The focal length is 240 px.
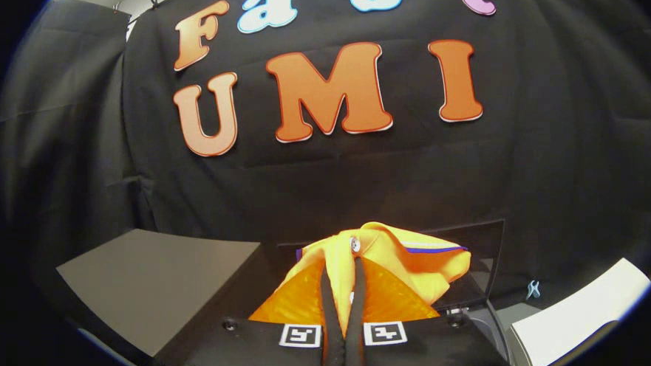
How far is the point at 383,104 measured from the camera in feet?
2.25

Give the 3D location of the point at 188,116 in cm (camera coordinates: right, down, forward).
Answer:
(-55.4, -28.8, 82.0)

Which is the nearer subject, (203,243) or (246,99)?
(203,243)

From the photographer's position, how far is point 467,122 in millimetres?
669

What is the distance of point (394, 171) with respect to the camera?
74.2 centimetres

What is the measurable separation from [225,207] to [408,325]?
944mm

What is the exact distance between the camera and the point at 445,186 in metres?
0.74

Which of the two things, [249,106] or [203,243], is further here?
[249,106]

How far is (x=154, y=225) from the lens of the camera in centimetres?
93.4

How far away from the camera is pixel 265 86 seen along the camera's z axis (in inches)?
28.83

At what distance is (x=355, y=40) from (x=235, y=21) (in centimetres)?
51.4

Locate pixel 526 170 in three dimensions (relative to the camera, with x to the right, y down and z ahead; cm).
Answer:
(75.7, -3.4, 68.6)

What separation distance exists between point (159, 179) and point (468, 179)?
1259 mm

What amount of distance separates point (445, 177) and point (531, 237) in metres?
0.61

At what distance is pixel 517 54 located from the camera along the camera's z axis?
56.7cm

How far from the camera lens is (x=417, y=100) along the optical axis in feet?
2.20

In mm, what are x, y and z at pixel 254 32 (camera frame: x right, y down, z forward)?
(-280, -631, 704)

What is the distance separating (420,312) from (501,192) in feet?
2.92

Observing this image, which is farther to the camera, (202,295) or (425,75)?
(425,75)

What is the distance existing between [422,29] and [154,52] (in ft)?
3.89

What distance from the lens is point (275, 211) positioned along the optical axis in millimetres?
855

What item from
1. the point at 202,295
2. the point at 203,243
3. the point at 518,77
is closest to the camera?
the point at 202,295

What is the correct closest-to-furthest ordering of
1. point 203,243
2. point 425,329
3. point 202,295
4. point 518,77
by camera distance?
point 425,329 → point 202,295 → point 203,243 → point 518,77
